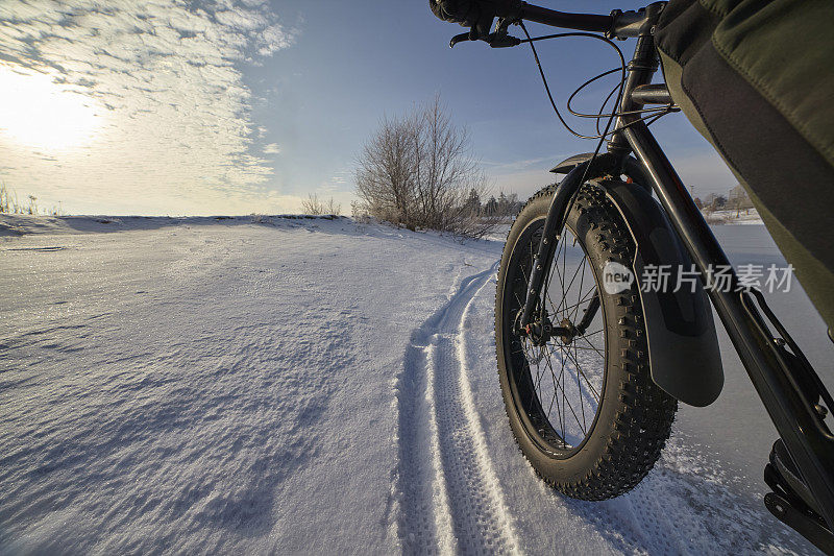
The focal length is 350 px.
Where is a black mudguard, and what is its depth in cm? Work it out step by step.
Position in the image: (667, 309)
Opposite edges: (588, 154), (707, 405)
Size in pixels = √((707 − 588)² + (405 − 154)²) = 278 px
Real size ≈ 57.8 cm
Depth = focal length × real size / size in pixels = 350 × 57.8 / 278 = 72.8 cm
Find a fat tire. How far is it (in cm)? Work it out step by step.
Position in the image: (623, 367)
Opposite edges: (583, 186), (611, 496)
Size in pixels = √((611 − 583)² + (496 − 186)²) = 311 px
Real size ≈ 69.4 cm
Depth = focal length × real size / size in pixels = 350 × 69.4 / 311 = 78.1 cm
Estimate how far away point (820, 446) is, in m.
0.568
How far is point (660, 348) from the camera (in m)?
0.715
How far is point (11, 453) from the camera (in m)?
0.846
